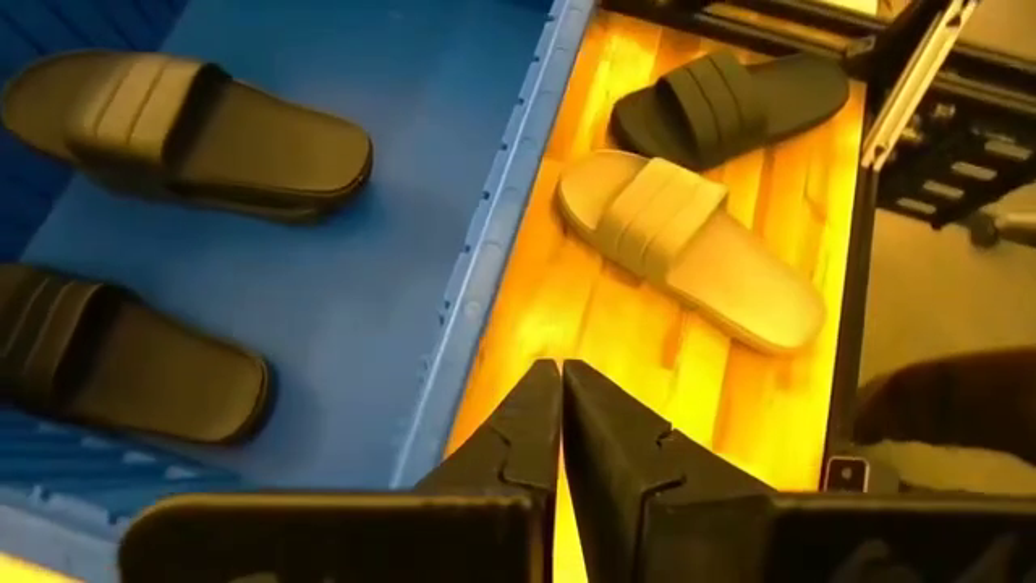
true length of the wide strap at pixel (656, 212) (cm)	9.7
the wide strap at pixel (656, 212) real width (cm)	6.9
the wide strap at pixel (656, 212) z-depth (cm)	43.2
